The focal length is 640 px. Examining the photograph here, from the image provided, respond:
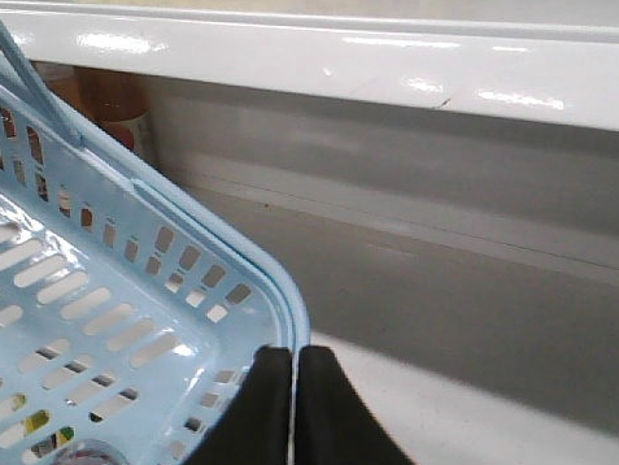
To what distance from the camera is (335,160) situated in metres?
0.748

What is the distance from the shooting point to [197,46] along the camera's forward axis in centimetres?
32.1

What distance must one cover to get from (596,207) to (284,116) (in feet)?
1.166

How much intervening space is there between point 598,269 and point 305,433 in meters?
0.599

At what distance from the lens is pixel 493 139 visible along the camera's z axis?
0.630m

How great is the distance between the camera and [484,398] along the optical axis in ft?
1.677

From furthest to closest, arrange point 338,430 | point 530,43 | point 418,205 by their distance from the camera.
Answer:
point 418,205 > point 530,43 > point 338,430

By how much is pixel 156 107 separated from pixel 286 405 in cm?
83.7

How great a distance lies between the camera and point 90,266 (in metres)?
0.400

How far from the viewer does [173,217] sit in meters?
0.289

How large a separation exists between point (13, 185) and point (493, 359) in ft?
1.315

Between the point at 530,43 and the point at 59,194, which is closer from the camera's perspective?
the point at 530,43

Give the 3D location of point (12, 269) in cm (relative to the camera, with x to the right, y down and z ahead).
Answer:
(-18.6, 2.3, 40.0)

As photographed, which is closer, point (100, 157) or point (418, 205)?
point (100, 157)

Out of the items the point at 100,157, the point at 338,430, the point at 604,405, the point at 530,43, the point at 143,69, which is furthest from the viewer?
the point at 604,405

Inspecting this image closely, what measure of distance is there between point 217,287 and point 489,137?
395mm

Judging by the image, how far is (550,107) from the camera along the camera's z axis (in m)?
0.235

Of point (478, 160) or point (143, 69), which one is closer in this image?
point (143, 69)

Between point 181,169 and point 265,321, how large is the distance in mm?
635

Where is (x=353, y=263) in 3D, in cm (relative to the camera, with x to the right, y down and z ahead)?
(4.9, 3.4, 70.6)

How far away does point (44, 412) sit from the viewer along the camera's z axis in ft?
1.184

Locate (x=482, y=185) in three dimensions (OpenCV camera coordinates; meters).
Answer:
(0.176, -0.048, 0.657)

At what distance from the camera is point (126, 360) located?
1.249 feet
